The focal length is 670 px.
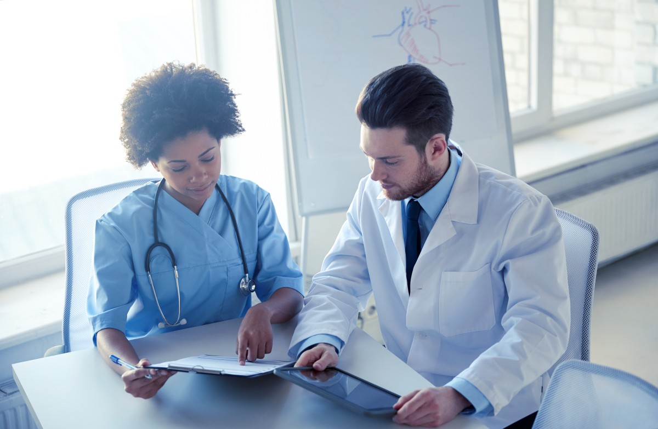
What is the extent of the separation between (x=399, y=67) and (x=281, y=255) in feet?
1.70

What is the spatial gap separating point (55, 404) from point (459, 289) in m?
0.81

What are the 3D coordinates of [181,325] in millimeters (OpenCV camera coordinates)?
(-343, 257, 1549)

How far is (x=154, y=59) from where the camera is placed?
2330 mm

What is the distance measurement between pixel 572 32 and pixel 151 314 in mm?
2705

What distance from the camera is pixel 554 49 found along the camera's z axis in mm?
3322

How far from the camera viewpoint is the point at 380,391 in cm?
115

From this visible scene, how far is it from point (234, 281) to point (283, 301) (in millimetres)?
142

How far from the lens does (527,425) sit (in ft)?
4.56

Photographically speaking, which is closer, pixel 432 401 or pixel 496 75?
pixel 432 401

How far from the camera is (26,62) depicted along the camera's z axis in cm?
208

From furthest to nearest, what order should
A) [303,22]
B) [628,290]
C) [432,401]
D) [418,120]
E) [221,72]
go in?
1. [628,290]
2. [221,72]
3. [303,22]
4. [418,120]
5. [432,401]

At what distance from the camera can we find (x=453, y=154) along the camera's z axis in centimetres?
152

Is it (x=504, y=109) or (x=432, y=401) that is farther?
(x=504, y=109)

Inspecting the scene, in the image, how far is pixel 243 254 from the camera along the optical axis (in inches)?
60.4

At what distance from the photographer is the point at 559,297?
1286 mm

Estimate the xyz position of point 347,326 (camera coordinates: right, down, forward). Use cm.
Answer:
(4, 24, 141)

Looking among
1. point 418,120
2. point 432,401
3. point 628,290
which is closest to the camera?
point 432,401

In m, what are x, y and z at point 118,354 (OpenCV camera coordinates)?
(-0.42, 0.28, 1.32)

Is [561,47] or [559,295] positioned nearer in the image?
[559,295]

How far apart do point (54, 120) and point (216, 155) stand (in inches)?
38.5

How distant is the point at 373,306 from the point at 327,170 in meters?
0.73

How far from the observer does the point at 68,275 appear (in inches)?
63.3
